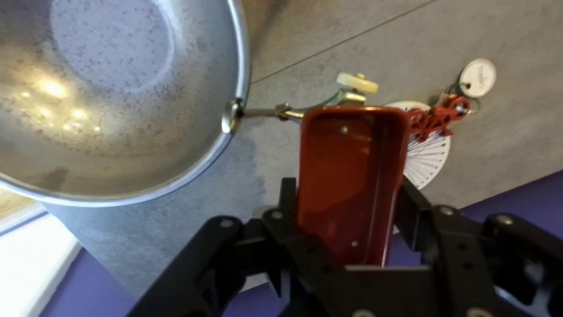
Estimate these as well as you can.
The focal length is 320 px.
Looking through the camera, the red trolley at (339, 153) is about 15.7 cm away.
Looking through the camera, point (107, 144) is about 25.6 cm away.
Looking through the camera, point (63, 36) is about 23.7 cm away.
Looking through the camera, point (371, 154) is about 15.7 cm away.
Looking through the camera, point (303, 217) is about 16.5 cm away.
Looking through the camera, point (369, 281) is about 9.0 cm away.
